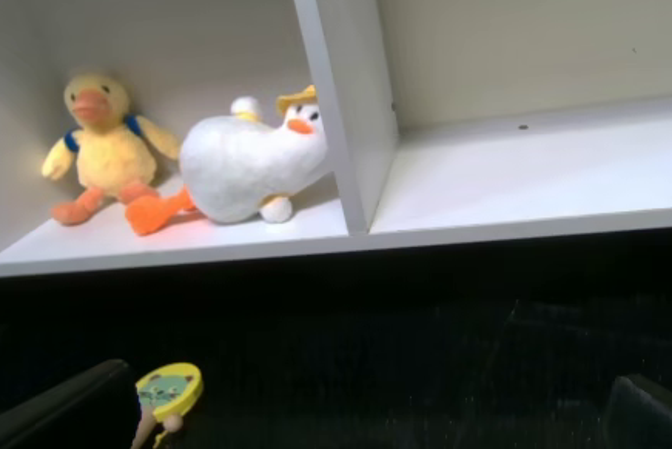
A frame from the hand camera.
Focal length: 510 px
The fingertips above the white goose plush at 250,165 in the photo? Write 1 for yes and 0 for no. 0.
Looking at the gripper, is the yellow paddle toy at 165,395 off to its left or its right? Left.
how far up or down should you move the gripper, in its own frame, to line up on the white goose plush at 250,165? Down: 56 millimeters.
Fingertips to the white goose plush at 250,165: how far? 264 millimeters.
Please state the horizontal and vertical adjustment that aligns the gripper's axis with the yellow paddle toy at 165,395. Left: 144 millimeters and down: 187 millimeters.
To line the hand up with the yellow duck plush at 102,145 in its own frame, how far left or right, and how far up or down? Left: 247 millimeters and down: 77 millimeters.
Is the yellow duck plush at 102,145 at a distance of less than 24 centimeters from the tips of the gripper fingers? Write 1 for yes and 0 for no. 0
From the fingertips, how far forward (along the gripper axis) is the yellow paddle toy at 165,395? 162 millimeters.
